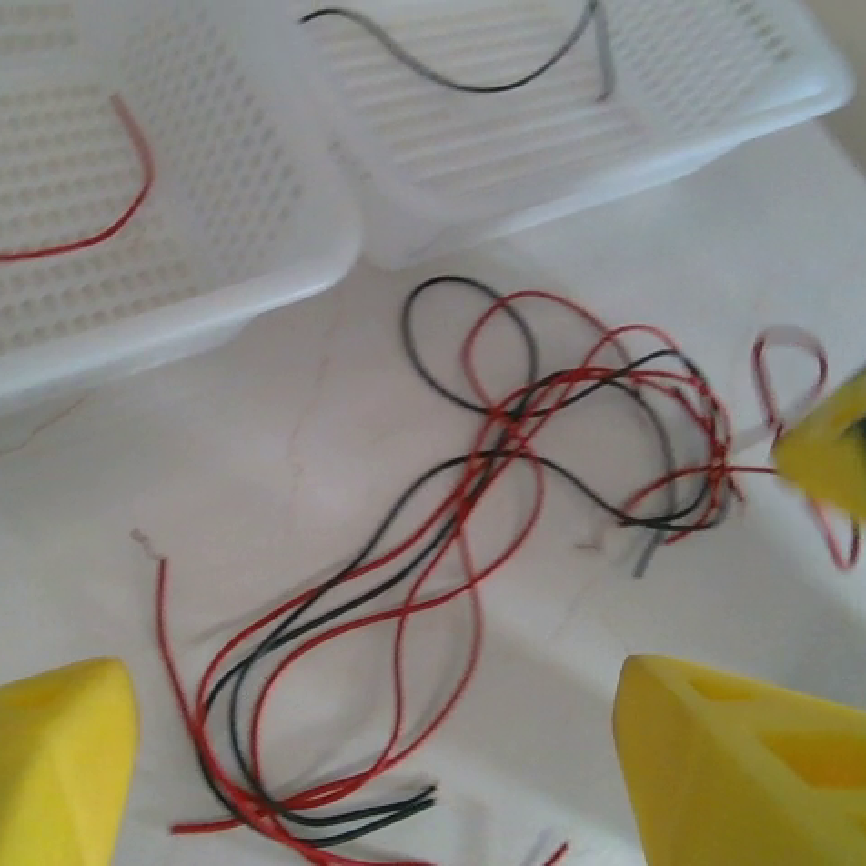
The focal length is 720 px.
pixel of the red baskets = No red baskets in this image.
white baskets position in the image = column 326, row 266
